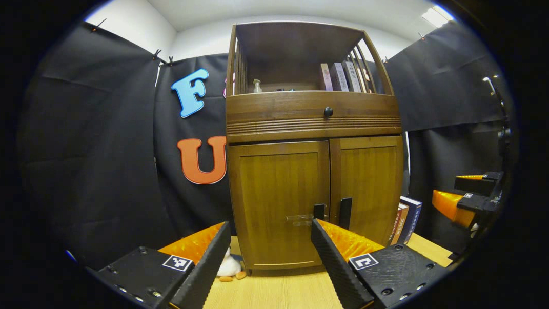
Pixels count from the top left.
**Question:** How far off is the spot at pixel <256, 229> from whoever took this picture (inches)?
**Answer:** approximately 16.9 inches

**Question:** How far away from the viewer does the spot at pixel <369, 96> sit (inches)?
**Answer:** approximately 16.5 inches

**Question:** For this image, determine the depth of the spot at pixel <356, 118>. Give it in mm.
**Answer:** approximately 418 millimeters

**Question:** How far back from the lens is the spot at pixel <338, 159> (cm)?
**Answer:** approximately 41.8 centimeters

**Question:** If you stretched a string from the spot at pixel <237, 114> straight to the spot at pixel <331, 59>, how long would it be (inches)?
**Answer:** approximately 25.7 inches

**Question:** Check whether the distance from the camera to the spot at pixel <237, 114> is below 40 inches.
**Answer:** yes

